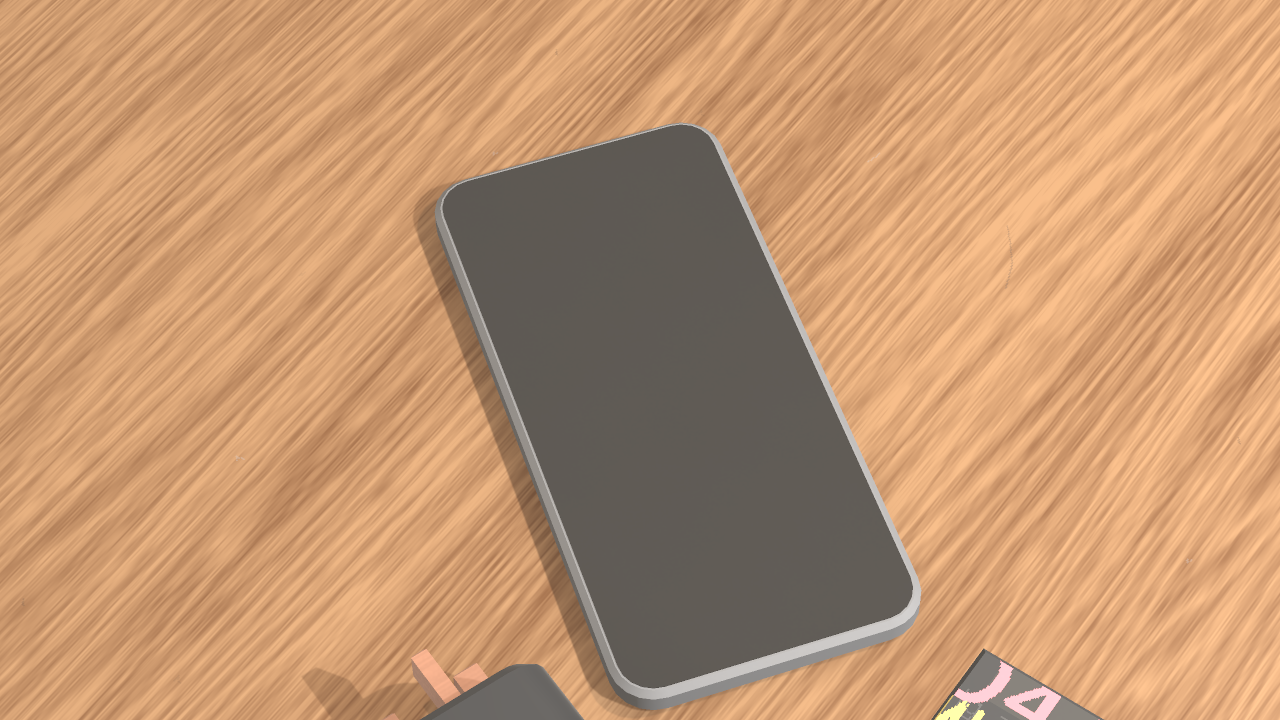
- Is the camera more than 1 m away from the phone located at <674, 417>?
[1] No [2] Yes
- [1]
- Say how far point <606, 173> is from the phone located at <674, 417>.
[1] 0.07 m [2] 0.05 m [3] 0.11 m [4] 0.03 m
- [1]
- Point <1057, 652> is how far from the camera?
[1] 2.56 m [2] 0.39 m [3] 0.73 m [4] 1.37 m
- [3]
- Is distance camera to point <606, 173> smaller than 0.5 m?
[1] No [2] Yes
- [1]
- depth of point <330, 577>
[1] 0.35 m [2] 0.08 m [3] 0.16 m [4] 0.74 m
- [4]
